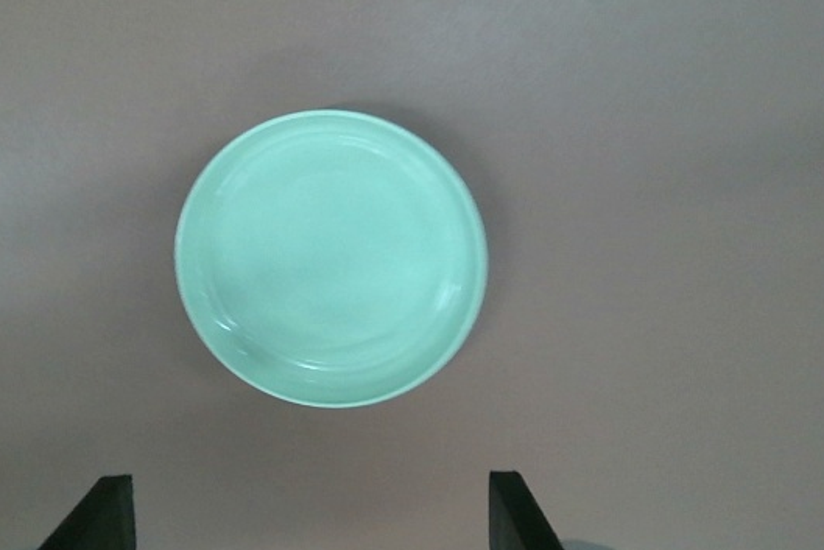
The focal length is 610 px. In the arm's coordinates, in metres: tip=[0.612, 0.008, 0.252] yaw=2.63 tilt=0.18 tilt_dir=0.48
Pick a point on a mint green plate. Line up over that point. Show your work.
Mint green plate: at (332, 239)
Going straight down, the gripper lands at: (366, 255)
Gap right in the image ≈ -0.022 m
Gap up in the image ≈ 0.011 m
Image right, in the arm's axes = (cos(yaw), sin(yaw)) = (cos(2.63), sin(2.63)) = (-0.872, 0.490)
Image up, in the arm's axes = (-sin(yaw), cos(yaw)) = (-0.490, -0.872)
Move = gap right · image right + gap up · image up = -0.022 · (-0.872, 0.490) + 0.011 · (-0.490, -0.872) = (0.014, -0.020) m
New position = tip + move = (0.612, 0.008) + (0.014, -0.020) = (0.626, -0.012) m
Distance to move = √(0.014² + (-0.020)²) = 0.024 m
Lined up before moving (within 0.02 m)? 0.024 ≥ 0.02, so no
